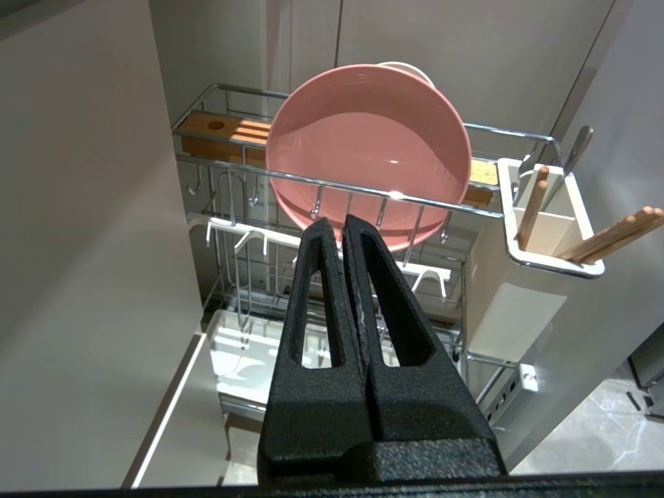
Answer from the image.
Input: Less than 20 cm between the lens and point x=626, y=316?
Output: no
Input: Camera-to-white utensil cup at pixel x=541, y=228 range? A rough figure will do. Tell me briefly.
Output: Around 44 cm.
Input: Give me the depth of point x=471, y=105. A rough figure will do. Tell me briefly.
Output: 63 cm from the camera.
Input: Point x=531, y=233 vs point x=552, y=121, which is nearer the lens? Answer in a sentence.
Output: The nearer one is point x=531, y=233.
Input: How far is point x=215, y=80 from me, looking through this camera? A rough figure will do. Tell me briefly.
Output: 63 cm, roughly.
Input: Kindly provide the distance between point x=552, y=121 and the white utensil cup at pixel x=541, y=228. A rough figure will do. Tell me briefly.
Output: ~27 cm
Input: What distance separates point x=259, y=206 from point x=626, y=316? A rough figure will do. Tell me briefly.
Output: Just about 39 cm.
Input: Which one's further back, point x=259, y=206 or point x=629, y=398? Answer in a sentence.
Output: Point x=629, y=398 is farther.
